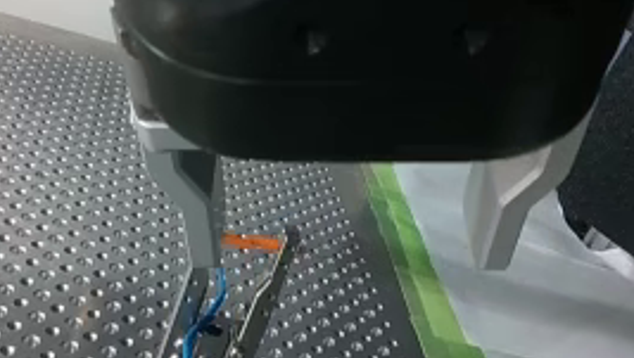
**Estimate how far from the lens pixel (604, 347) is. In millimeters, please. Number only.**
603

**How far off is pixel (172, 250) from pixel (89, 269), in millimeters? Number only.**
66

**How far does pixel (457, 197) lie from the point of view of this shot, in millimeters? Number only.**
782

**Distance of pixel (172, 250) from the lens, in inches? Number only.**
19.6

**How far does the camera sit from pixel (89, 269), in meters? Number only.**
0.449

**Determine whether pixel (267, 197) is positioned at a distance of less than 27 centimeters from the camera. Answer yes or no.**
no

